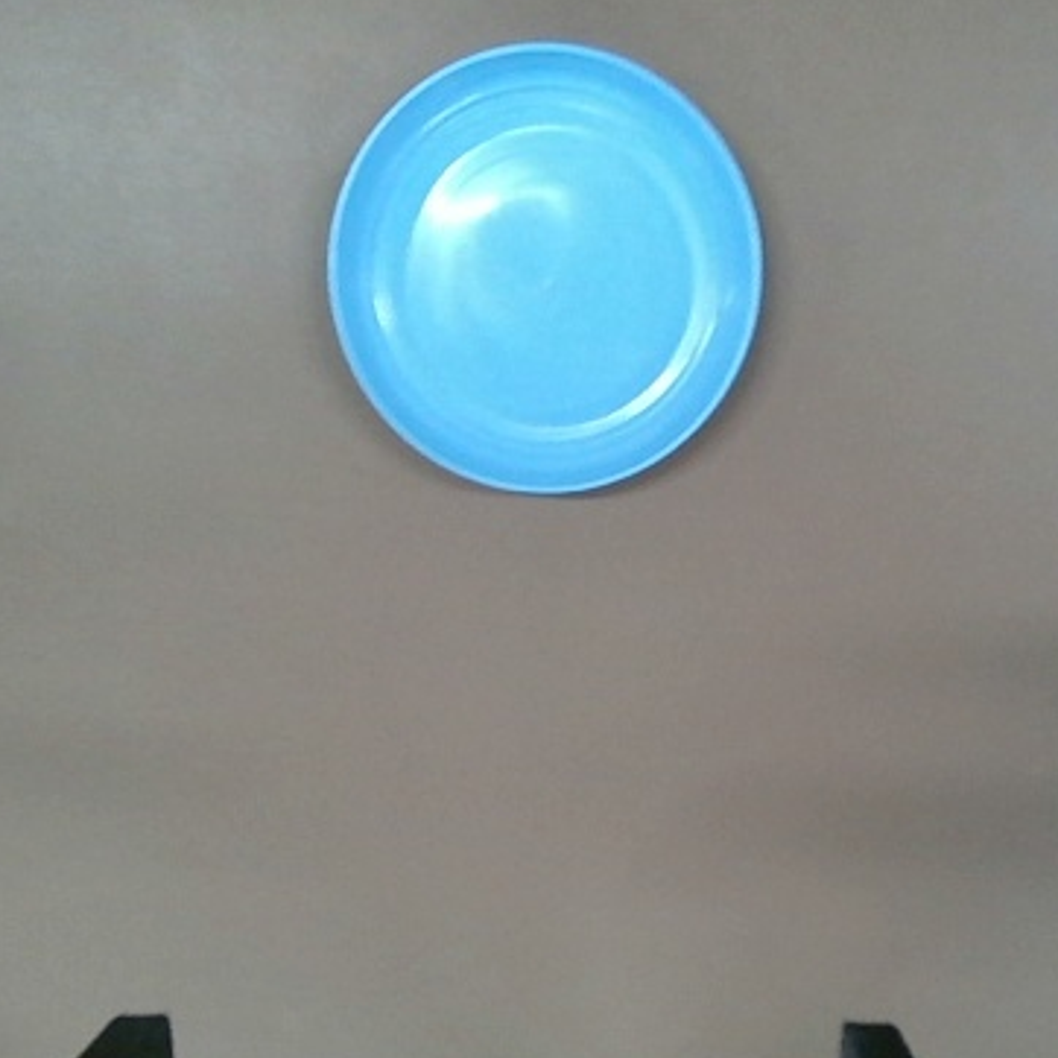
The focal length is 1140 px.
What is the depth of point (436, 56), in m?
0.518
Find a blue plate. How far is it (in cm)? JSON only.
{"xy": [547, 223], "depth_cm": 52.9}
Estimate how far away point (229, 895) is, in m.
0.637
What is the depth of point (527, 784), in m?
0.610
